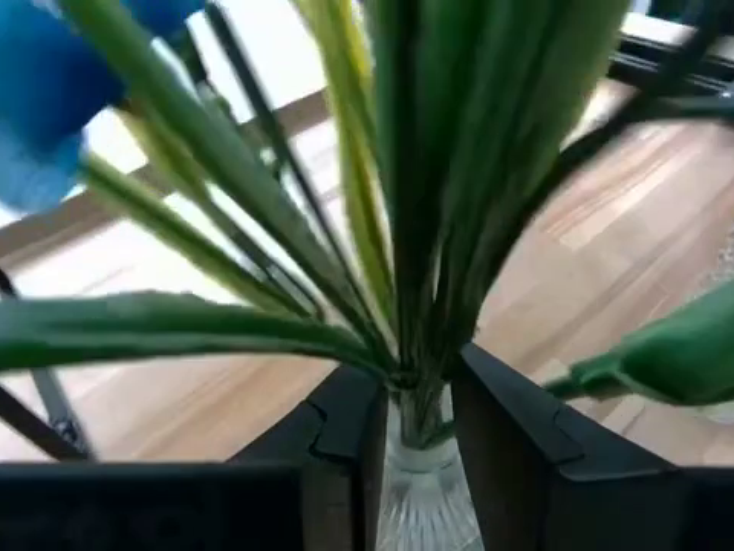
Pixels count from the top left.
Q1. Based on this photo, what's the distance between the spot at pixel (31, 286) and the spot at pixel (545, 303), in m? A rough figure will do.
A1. 0.38 meters

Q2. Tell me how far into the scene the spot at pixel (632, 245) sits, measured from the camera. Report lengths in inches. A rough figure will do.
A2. 14 inches

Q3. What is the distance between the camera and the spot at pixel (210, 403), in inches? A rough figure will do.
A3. 12 inches

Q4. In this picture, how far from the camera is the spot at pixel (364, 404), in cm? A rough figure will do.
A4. 8 centimeters

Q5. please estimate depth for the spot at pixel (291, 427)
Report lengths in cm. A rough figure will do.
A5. 7 centimeters

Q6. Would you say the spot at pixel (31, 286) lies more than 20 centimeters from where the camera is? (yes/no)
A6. yes

